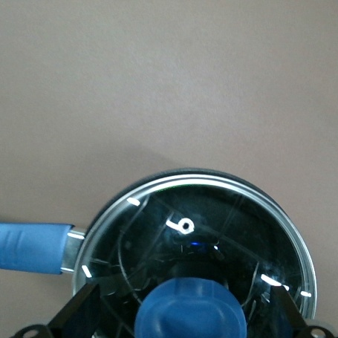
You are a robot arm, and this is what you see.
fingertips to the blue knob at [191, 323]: 1 in
